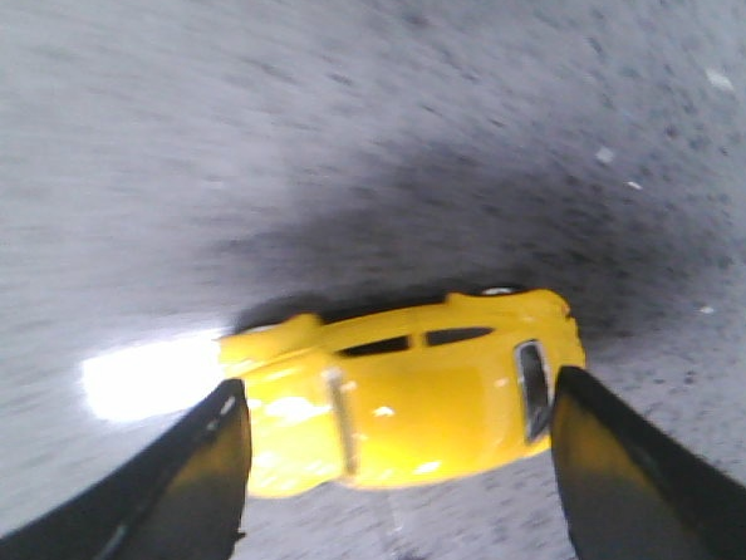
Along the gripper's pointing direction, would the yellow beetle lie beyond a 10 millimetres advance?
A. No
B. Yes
B.
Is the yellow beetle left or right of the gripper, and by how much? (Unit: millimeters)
Right: 5 millimetres
